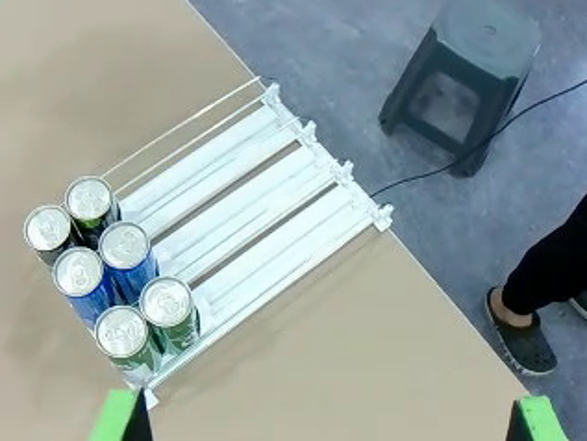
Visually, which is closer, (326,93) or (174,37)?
(174,37)

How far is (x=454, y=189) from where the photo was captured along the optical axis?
187.8cm

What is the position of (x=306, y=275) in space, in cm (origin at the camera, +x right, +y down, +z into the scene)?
(1.5, 6.6, 81.2)

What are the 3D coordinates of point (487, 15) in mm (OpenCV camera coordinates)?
(527, -557, 1730)

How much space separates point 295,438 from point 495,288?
42.80 inches

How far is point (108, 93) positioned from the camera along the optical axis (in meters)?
0.94

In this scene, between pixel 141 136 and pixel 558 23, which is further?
pixel 558 23

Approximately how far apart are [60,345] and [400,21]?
1692 mm

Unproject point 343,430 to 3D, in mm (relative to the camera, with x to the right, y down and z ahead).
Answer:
(56, 235, 731)

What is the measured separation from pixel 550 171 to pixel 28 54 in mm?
1490

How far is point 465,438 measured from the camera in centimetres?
71.7

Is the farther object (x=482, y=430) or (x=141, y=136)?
(x=141, y=136)

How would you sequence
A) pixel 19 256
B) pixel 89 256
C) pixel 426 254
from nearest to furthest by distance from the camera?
pixel 89 256 < pixel 19 256 < pixel 426 254

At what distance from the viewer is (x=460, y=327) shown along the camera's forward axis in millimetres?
773

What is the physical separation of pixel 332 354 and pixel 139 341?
229mm

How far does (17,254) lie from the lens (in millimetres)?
843

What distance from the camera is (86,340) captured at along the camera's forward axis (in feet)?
2.60

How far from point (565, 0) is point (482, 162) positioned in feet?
2.54

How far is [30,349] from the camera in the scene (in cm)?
79.1

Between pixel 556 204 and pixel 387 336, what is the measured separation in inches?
49.56

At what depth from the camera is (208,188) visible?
2.839ft

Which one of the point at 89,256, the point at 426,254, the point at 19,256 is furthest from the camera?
the point at 426,254

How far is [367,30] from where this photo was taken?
212.1cm
